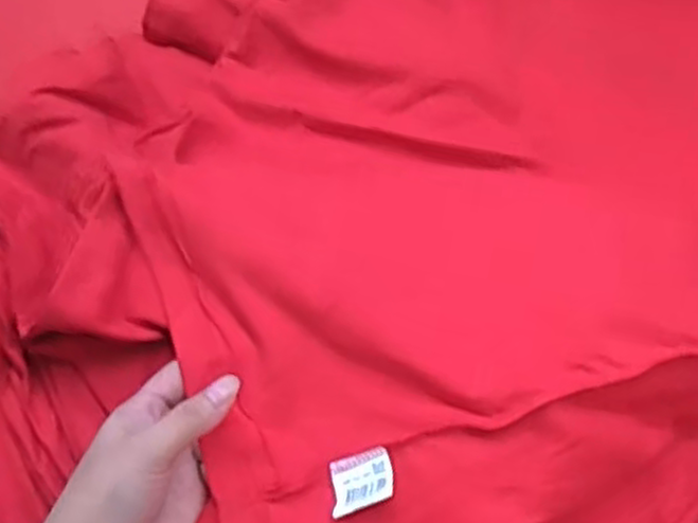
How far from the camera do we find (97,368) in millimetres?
476

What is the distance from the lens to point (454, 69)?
534mm

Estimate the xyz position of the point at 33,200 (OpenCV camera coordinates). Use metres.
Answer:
(-0.206, -0.040, 0.522)

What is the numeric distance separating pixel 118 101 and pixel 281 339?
231mm

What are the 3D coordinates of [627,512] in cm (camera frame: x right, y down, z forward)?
(14.5, 13.1, 40.9)

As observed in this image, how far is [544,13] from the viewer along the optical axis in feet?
1.77

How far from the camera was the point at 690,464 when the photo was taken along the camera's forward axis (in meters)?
0.42

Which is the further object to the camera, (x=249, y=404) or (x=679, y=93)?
(x=679, y=93)

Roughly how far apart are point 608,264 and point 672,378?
64 mm

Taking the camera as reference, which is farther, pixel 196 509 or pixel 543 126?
pixel 543 126

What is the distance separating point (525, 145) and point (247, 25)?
0.682 feet

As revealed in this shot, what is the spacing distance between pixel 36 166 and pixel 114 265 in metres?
0.12

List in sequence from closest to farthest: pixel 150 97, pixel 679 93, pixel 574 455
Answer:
pixel 574 455, pixel 679 93, pixel 150 97

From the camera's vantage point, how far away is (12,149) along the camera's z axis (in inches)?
21.24

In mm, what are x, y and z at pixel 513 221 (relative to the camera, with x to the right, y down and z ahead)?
(89, -21, 428)

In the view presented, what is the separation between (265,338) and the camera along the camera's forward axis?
0.43 m

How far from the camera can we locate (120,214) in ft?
1.59

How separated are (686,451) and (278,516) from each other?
0.724 feet

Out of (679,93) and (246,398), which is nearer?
(246,398)

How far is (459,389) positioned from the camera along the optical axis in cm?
40.8

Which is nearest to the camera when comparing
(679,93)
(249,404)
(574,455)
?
(574,455)

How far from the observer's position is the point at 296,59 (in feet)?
1.79

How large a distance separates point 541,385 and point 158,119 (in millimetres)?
325
